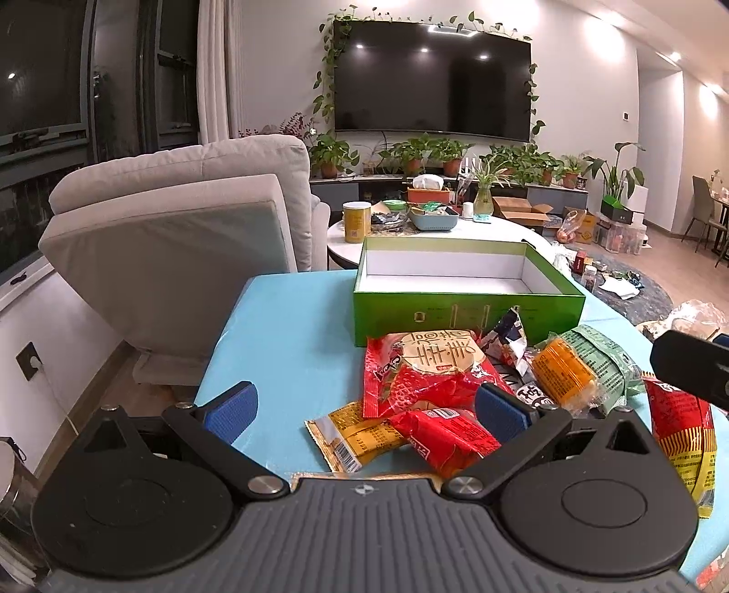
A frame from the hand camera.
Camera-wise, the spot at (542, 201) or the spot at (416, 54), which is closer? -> Looks like the spot at (416, 54).
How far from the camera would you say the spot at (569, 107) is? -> 7.4 feet from the camera.
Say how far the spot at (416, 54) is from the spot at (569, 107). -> My estimate is 4.8 feet.
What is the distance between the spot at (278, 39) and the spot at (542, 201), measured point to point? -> Around 8.0 feet.
